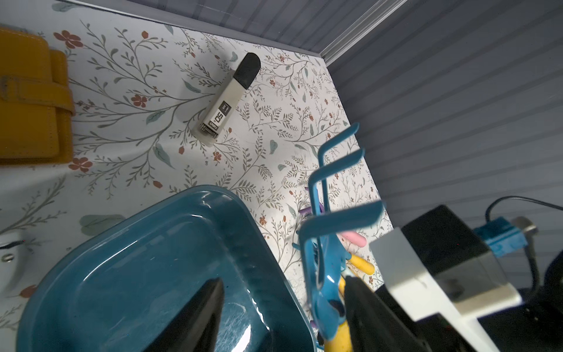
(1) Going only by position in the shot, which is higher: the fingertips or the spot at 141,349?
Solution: The fingertips
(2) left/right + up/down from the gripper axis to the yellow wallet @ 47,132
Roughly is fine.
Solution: Left by 19 cm, then up by 5 cm
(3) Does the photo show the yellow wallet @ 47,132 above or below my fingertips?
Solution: Above
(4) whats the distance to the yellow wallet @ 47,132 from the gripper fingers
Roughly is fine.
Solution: Roughly 21 cm
